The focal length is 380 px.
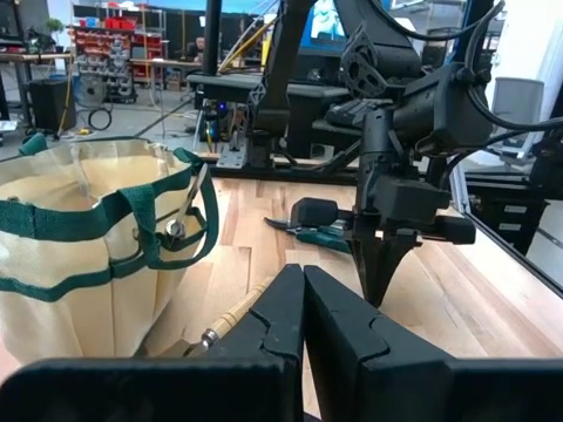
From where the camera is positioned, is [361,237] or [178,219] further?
[361,237]

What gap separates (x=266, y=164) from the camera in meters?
0.781

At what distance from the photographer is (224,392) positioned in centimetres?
3.5

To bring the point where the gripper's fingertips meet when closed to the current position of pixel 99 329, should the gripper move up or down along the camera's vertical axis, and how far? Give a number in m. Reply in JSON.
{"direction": "down", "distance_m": 0.064}

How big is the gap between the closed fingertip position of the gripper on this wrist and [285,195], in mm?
576

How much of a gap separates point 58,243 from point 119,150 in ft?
0.532

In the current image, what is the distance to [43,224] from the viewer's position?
0.216 metres

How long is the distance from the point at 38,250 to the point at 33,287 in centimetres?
3.0

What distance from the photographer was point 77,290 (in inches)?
9.47

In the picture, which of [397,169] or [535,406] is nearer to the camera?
[535,406]

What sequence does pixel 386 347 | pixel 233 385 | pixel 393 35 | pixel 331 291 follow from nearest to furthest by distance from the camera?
pixel 233 385 → pixel 386 347 → pixel 331 291 → pixel 393 35

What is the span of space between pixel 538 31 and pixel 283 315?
12.456ft

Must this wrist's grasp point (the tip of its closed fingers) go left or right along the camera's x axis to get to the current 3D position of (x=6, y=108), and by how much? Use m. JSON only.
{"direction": "left", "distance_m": 2.439}

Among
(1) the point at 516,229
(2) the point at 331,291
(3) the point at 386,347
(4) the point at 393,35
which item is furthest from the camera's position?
(1) the point at 516,229

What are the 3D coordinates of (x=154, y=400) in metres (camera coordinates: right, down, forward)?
(-0.012, 0.018, 0.036)

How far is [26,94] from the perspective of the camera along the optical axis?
3208 millimetres

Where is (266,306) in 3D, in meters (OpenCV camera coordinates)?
(-0.003, 0.019, 0.077)

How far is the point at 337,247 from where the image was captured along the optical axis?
1.714 ft

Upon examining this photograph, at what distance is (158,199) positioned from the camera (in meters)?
0.257

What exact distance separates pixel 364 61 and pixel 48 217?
312 mm

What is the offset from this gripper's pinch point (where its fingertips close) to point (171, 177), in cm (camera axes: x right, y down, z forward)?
(-8.2, -4.3, 15.0)

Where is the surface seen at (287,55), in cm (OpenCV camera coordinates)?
(1.0, -26.8, 65.8)

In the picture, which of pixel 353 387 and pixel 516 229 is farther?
pixel 516 229

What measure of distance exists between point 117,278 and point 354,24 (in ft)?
1.094

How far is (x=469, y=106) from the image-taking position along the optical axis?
0.333 meters

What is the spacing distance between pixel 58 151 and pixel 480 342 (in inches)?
17.44

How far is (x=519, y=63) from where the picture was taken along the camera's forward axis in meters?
3.137
